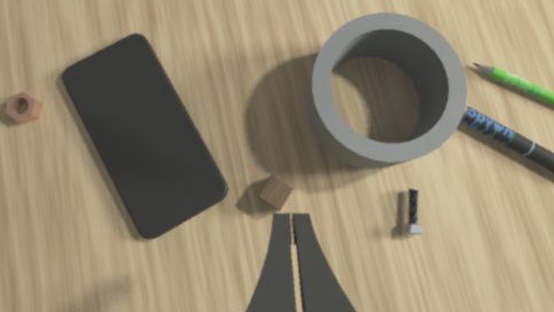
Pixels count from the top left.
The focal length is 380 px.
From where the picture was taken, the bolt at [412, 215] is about 26.8 cm away.
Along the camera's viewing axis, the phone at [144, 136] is 27.3 cm out.
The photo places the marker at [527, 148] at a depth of 27.3 cm.
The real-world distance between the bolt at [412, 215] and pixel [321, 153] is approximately 7.7 cm.
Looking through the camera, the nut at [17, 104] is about 27.7 cm away.
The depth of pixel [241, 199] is 27.7 cm.
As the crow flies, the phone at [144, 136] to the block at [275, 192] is 10.3 cm.
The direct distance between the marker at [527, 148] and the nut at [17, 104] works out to 37.3 cm.
